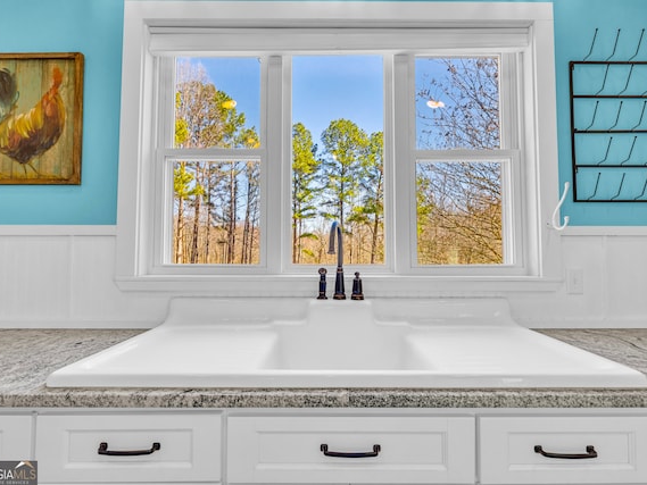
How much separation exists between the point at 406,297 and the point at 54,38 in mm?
1792

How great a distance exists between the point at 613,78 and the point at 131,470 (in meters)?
2.13

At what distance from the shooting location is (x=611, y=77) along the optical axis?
1727 mm

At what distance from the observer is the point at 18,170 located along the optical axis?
5.65 ft

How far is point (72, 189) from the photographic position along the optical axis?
173 centimetres

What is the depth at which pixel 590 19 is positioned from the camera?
5.75ft

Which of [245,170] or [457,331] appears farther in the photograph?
[245,170]

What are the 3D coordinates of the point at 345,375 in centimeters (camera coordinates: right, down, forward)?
(5, 29, 91)

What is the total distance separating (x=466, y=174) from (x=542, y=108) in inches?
15.0

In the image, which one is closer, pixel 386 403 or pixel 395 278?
pixel 386 403

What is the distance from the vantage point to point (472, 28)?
1716mm

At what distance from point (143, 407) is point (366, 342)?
85 cm

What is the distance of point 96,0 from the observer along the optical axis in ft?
5.85

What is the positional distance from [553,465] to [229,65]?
1824mm

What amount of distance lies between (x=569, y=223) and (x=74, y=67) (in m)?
2.11

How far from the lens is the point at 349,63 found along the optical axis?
6.16 ft

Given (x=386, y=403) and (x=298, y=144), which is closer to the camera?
(x=386, y=403)

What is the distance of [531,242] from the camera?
1.73 metres

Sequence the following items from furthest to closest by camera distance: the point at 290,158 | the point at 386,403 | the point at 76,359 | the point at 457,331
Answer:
the point at 290,158
the point at 457,331
the point at 76,359
the point at 386,403

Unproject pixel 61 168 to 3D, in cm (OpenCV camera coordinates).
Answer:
(-106, -30, 173)

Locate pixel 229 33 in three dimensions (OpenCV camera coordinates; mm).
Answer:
(-385, -854, 1737)

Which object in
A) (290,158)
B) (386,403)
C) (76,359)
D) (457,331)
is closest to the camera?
(386,403)

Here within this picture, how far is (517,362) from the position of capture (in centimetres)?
111
